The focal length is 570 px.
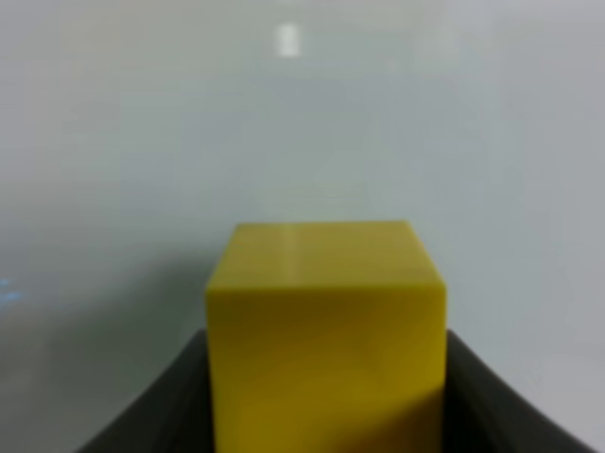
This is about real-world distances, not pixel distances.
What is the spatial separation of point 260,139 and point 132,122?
59 millimetres

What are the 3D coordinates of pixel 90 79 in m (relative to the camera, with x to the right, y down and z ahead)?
(-0.099, -0.068, 0.269)

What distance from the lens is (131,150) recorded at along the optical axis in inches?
10.40

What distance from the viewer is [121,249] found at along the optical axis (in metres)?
0.262

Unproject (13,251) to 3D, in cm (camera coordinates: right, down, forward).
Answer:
(-13.2, 1.1, 26.5)

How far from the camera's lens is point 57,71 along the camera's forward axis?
0.271 metres

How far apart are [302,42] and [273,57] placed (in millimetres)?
15

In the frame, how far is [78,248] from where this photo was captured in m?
0.263

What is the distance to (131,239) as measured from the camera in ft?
0.859

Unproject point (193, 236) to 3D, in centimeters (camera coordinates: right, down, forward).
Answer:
(-5.0, 0.4, 26.0)

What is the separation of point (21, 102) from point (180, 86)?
0.250 ft

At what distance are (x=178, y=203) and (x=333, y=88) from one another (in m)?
0.087

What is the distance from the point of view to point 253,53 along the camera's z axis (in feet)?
0.864

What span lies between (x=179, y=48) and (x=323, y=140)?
79 millimetres

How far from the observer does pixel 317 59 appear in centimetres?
26.1

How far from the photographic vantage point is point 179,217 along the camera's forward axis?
260 millimetres

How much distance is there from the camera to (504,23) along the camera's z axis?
259mm

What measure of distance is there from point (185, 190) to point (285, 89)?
64 millimetres
